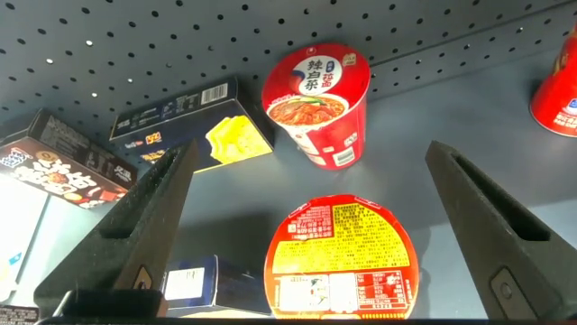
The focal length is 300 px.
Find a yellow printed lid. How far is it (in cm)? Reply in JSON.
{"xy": [341, 253], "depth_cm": 18.6}
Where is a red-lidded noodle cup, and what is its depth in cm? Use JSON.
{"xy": [317, 103], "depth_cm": 25.5}
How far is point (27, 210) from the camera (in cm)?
46.8
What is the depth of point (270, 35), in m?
0.28
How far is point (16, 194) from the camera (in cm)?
48.6
